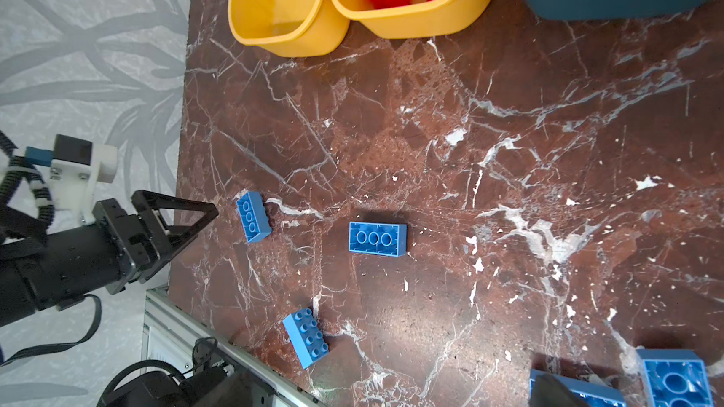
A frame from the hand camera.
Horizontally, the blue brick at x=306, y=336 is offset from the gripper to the left.
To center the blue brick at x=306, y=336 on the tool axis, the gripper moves 9.9 cm left and 19.5 cm down.
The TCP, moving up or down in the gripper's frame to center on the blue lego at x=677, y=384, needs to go 9.4 cm down.
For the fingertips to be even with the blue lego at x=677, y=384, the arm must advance 6.6 cm.
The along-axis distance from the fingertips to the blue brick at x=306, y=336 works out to 20.2 cm.
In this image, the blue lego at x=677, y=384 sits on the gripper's right.
